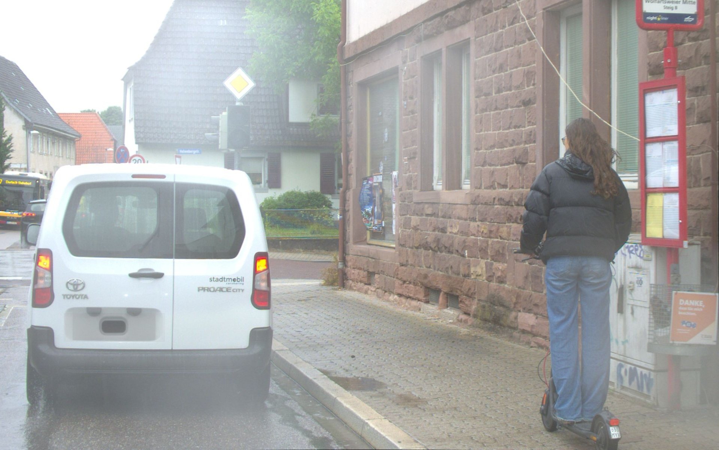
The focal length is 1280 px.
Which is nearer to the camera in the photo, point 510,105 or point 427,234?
point 510,105

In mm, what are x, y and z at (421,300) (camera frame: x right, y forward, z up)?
(808, 16033, -997)

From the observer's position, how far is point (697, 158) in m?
7.93

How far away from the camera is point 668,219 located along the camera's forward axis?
8245mm

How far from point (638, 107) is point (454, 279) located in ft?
15.3

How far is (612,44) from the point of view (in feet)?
34.3

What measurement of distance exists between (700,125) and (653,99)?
0.80 m

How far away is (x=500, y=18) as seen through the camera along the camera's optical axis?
510 inches

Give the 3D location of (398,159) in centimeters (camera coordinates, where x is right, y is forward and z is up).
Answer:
(58, 1832, 86)

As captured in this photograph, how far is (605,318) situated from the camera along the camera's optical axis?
278 inches

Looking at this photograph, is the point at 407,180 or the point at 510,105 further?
the point at 407,180

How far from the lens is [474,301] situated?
13.8m

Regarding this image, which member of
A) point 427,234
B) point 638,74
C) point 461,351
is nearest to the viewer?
point 638,74

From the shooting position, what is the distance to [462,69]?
14.6 meters

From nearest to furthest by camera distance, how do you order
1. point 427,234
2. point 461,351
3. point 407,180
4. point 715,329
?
point 715,329, point 461,351, point 427,234, point 407,180

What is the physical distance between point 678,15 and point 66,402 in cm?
479

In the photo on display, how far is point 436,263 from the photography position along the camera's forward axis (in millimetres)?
15347

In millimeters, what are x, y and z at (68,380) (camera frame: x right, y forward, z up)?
(-1967, 8737, -1079)

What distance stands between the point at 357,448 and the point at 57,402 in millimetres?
2110

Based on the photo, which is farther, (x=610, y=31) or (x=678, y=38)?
(x=610, y=31)

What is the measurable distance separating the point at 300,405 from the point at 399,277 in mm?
7420

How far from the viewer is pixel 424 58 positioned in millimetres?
15781

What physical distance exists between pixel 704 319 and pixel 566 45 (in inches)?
167
